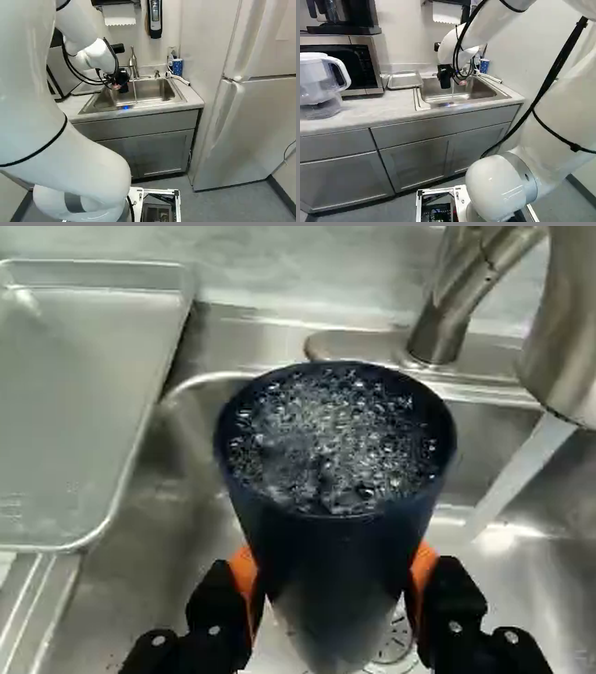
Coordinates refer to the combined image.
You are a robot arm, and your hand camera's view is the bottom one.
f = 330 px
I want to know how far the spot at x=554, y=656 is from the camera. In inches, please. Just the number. 14.3
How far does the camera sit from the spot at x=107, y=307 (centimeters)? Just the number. 40.6
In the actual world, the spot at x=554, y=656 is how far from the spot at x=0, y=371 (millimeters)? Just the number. 701
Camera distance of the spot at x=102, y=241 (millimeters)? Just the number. 395
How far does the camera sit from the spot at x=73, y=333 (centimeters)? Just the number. 38.5
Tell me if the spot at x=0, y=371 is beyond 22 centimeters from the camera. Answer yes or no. Yes
